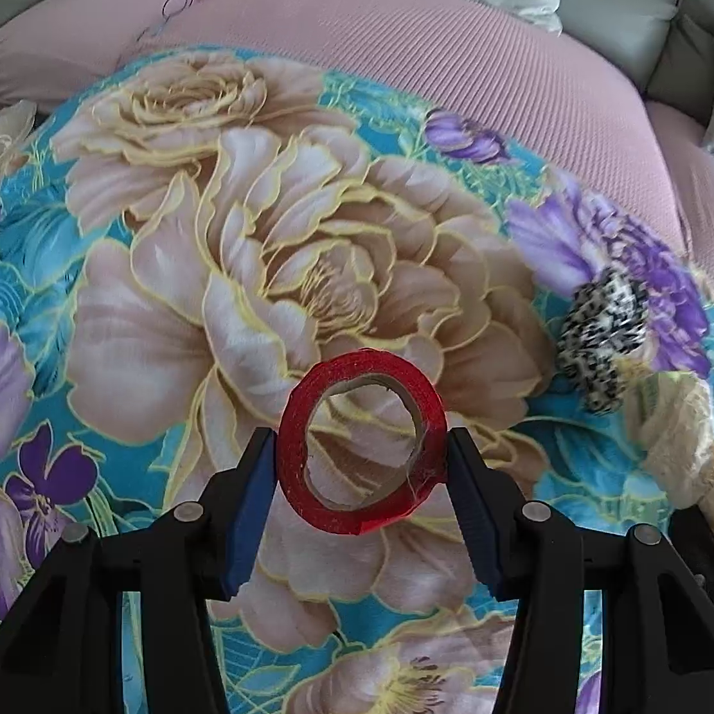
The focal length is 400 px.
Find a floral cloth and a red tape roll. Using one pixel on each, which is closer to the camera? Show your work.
Floral cloth: pixel (222, 220), depth ≈ 20.3 cm
Red tape roll: pixel (357, 369), depth ≈ 12.1 cm
Depths: 12.1 < 20.3
Closer to the camera: red tape roll
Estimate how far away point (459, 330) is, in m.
0.199
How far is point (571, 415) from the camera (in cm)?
18.7
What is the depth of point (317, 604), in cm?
14.1
